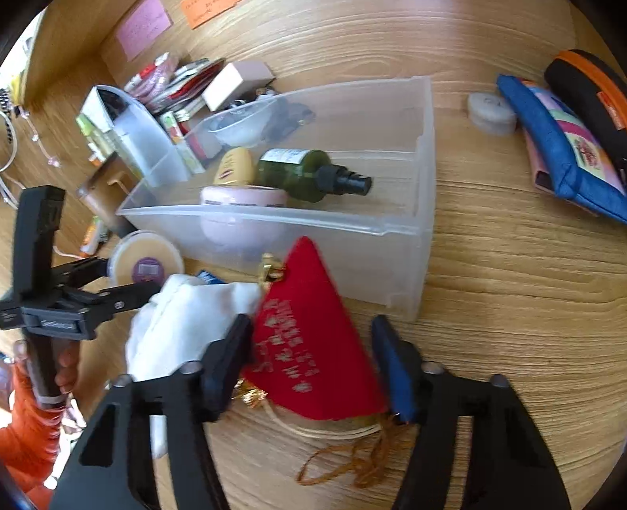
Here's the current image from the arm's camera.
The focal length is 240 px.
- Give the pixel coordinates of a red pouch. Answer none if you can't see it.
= (314,337)
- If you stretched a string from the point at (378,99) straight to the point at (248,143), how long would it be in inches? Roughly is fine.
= 7
